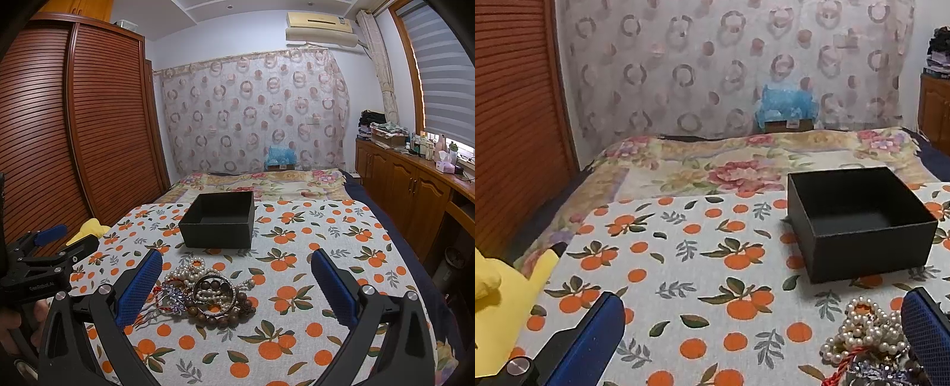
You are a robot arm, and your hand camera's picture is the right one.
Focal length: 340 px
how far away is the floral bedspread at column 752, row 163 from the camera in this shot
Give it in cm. 133.7 centimeters
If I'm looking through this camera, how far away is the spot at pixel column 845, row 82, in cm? 203.7 centimeters
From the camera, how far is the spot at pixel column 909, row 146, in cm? 131.7 centimeters
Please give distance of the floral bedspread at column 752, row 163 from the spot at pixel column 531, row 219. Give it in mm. 840 millimeters
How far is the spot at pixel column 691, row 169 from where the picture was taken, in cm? 133.9 centimeters
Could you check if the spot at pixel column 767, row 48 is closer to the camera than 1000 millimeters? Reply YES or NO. NO
